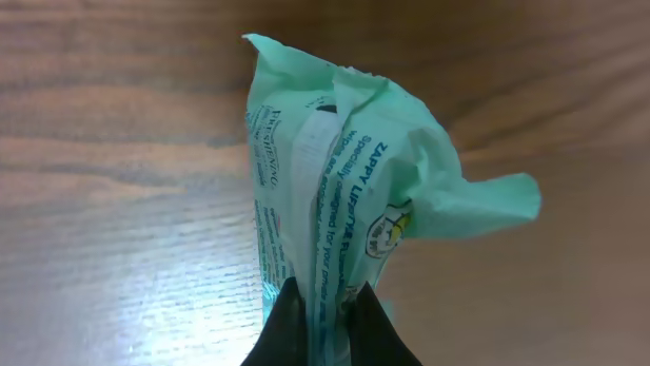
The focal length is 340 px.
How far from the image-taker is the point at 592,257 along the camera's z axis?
229 mm

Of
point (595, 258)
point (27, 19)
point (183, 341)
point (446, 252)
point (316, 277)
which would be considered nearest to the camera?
point (316, 277)

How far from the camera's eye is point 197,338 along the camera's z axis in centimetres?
17.8

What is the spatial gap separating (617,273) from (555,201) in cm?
7.8

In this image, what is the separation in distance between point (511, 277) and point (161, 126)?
0.220 metres

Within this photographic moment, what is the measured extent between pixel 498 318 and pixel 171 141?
0.220 meters

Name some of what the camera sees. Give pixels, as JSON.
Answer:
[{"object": "mint-green plastic packet", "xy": [341, 173]}]

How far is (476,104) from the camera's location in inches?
7.58

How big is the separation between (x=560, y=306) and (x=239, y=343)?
20.8cm

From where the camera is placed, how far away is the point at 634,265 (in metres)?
0.238

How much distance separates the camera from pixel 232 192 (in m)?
0.170

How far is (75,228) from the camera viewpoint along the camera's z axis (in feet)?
0.514

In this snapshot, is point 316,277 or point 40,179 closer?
point 316,277

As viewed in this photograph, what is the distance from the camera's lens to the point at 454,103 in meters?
0.189

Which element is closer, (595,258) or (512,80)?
(512,80)

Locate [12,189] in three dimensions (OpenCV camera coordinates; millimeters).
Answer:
(-140, 3, 148)

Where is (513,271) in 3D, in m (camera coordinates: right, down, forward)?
(0.118, 0.056, 0.216)

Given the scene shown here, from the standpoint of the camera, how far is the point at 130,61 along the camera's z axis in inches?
5.94
